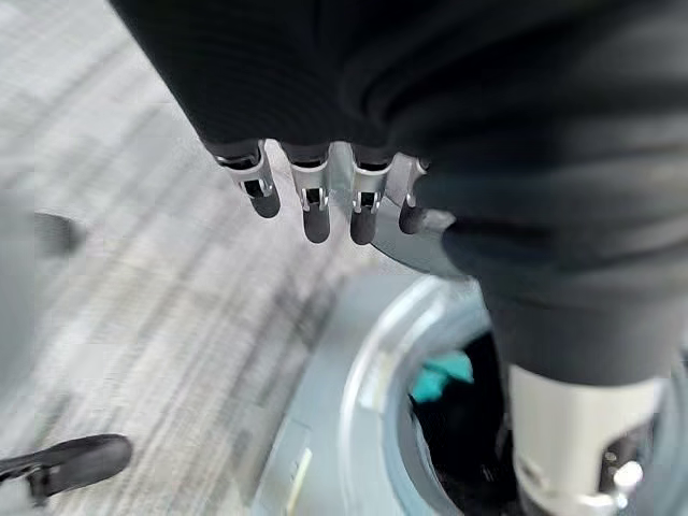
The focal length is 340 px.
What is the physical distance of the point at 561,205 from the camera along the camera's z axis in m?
0.053

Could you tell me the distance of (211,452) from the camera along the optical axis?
0.579 meters

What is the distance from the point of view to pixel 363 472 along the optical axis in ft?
1.409

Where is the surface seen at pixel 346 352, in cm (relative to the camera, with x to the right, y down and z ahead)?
(-0.8, 12.4, 55.2)

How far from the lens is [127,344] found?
525 millimetres

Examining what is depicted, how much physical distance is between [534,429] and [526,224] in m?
0.052

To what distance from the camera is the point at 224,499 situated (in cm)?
58.5

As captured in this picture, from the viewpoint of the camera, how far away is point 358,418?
0.475 metres

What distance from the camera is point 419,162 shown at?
7.8 cm

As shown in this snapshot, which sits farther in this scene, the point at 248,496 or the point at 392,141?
the point at 248,496

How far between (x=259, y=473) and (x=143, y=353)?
0.296 meters

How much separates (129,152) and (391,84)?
2.097 feet

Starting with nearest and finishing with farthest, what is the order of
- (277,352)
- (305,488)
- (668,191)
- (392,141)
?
(668,191) → (392,141) → (305,488) → (277,352)

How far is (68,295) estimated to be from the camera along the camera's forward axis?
490 millimetres

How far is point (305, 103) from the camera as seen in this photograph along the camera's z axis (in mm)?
72

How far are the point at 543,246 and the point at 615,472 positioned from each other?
0.227 feet

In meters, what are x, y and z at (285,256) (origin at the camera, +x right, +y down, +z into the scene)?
(-0.137, -0.043, 0.695)

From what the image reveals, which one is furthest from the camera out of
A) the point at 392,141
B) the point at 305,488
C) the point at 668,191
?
the point at 305,488

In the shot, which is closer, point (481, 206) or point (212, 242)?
point (481, 206)

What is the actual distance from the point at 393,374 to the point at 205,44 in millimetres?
479

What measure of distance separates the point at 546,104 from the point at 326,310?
657 mm

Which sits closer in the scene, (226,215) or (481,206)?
(481,206)

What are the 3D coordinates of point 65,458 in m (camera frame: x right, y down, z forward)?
(-0.380, 0.241, 0.443)
